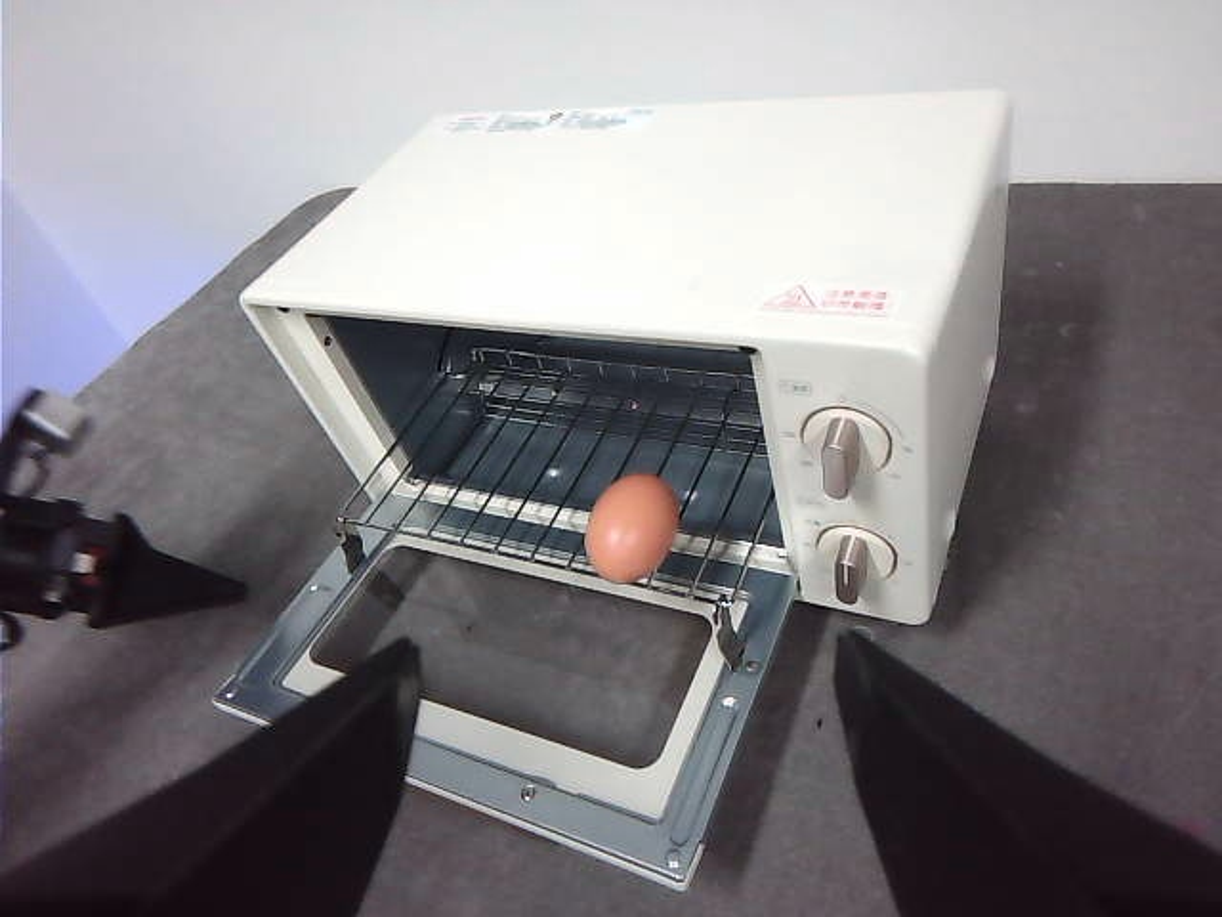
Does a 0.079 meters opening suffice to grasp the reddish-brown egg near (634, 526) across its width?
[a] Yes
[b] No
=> [a]
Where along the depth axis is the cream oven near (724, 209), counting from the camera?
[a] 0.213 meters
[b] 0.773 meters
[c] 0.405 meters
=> [c]
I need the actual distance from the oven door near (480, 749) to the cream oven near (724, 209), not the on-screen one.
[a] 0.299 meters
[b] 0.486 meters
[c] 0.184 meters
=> [a]
